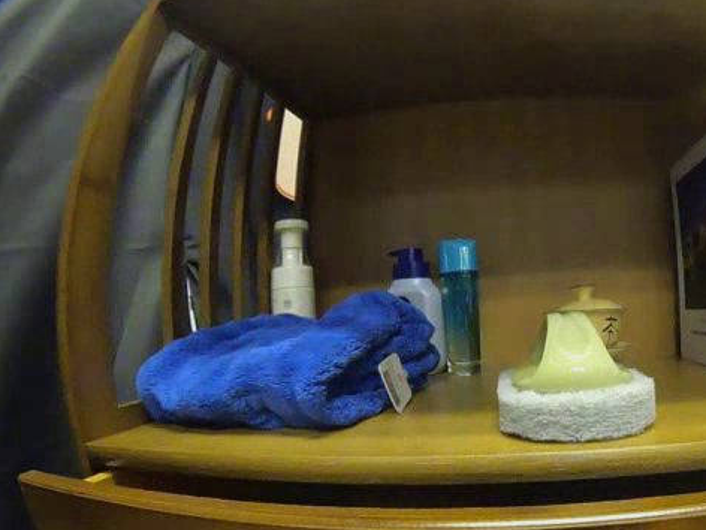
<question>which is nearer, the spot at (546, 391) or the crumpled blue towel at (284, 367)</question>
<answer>The spot at (546, 391)</answer>
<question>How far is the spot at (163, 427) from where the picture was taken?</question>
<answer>30.0 centimetres</answer>
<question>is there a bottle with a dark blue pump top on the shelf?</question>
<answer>yes, there is</answer>
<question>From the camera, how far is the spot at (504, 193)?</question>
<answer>55.0 centimetres</answer>
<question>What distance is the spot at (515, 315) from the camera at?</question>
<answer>52.5 centimetres</answer>
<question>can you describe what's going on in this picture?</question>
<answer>a wooden shelf with a slatted side holds a fluffy blue cloth with a tag, a few bottles behind it, and a lidded pot with a chinese character on it. in front of the pot is a scrubber with a pale green handle and a whitish fuzzy base. there's grey fabric hanging on the left and a drawer slightly open below.</answer>
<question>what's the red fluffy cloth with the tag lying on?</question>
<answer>the fluffy cloth with the tag is actually blue, and it's lying on a wooden shelf.</answer>
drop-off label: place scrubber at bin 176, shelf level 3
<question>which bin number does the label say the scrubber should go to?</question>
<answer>the label says it should go to bin 176.</answer>
